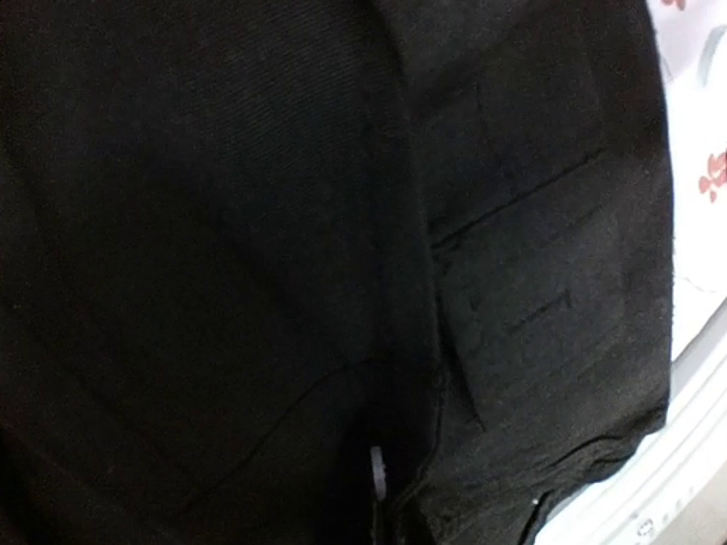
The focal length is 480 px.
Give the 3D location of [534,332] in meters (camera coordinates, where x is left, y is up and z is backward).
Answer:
(-0.035, -0.012, -0.094)

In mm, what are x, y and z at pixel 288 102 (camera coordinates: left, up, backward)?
(10, 23, -61)

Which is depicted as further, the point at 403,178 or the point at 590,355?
the point at 590,355

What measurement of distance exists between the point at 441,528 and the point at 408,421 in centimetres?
4.7

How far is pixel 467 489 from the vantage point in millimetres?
108

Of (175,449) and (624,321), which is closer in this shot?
(175,449)

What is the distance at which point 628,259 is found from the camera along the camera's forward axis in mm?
100

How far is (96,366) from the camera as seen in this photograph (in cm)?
6.3

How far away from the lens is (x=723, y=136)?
11.6cm

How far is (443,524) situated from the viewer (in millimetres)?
111

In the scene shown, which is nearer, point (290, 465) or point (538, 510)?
point (290, 465)

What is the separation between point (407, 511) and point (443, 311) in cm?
3.8

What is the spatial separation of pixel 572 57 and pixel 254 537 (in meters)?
0.110

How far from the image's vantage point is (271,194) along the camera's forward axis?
6.5 cm

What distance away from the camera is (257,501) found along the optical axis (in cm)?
8.1

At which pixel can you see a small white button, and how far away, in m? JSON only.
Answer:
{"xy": [379, 475], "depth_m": 0.085}

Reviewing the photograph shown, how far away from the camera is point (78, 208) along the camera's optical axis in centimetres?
5.6
